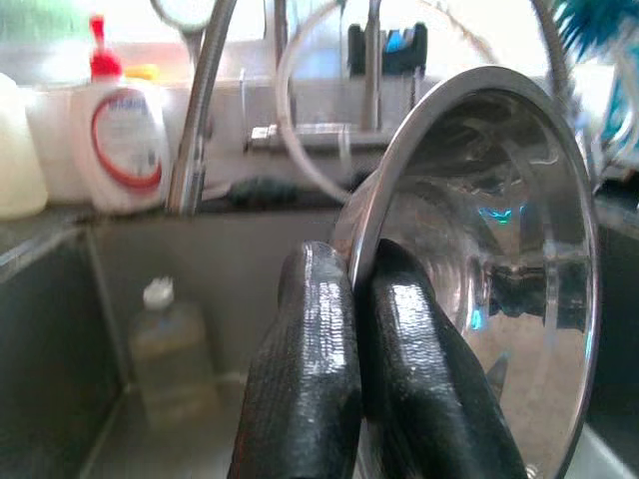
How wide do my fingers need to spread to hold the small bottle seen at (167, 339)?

7.2 centimetres, roughly.

